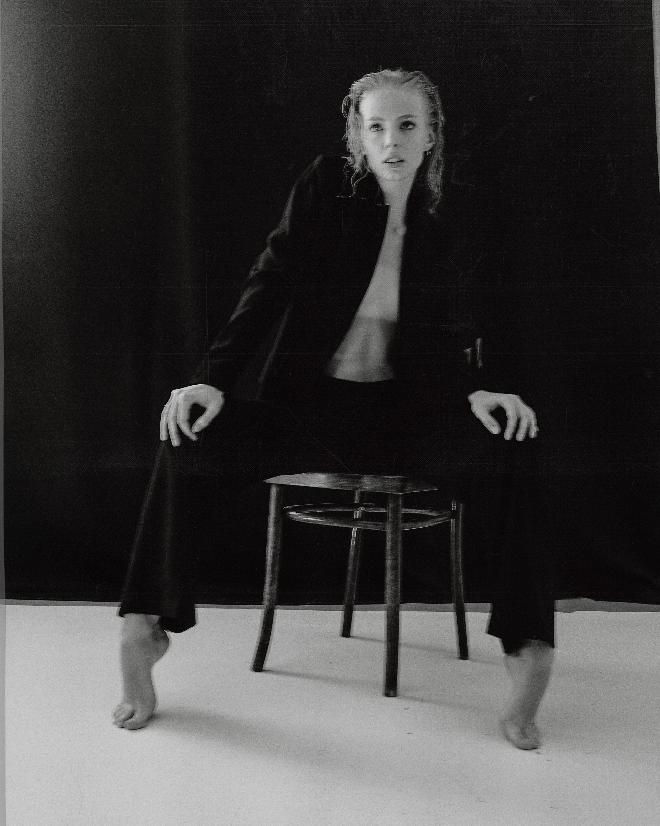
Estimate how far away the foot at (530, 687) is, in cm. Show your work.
Endpoints: (533, 639), (515, 746)
Real size ≈ 21.3 cm
Apparent size = √((533 − 515)² + (746 − 639)²) = 109 px
Focal length ≈ 730 px
Distance from the camera = focal length × real size / apparent size = 730 × 21.3 / 109 = 142.7 cm
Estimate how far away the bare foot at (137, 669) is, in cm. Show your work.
Endpoints: (146, 614), (135, 729)
Real size ≈ 23.9 cm
Apparent size = √((146 − 135)² + (729 − 614)²) = 116 px
Distance from the camera = focal length × real size / apparent size = 730 × 23.9 / 116 = 150.4 cm
